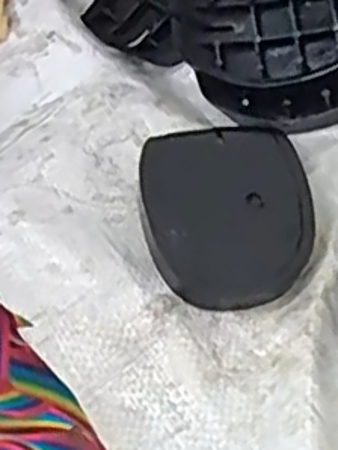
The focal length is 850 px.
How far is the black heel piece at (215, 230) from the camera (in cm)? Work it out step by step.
Edges: (226, 127), (226, 311)
Physical span ~ 9.4 cm
Apparent span = 311 - 127 = 184 px
Depth = focal length * physical span / apparent span = 850 * 9.4 / 184 = 43.4 cm
